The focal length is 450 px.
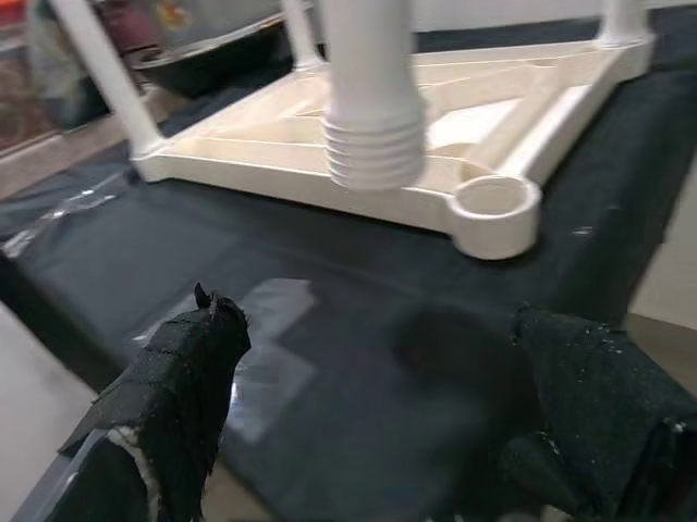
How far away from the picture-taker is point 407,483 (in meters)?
0.198

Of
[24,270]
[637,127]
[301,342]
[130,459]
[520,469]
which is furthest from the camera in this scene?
[24,270]

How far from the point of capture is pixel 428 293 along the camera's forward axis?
0.296m

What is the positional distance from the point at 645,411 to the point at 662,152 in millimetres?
370

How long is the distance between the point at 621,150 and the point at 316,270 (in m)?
0.266

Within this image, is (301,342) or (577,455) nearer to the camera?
(577,455)

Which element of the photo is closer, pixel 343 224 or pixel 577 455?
pixel 577 455

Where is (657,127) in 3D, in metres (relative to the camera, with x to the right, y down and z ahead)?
(0.257, -0.112, 0.373)

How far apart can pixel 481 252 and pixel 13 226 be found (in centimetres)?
64.8

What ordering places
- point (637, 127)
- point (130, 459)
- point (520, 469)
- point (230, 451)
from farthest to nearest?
point (637, 127), point (230, 451), point (520, 469), point (130, 459)

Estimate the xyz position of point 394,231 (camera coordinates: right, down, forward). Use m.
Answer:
(0.034, -0.024, 0.364)

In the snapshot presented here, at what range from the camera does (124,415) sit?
61 millimetres

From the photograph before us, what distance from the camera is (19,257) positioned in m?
0.540

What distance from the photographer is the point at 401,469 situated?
0.205 m

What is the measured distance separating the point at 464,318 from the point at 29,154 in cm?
114.6

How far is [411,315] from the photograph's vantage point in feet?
0.930

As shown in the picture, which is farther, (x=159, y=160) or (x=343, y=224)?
(x=159, y=160)

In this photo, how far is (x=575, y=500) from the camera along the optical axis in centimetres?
7.5

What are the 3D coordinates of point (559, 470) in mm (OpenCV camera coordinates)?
(38, 39, 81)

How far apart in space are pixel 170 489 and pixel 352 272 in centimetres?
27.3

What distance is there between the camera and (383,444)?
0.714 ft

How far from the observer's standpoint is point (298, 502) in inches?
8.15

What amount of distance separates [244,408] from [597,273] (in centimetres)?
23.0
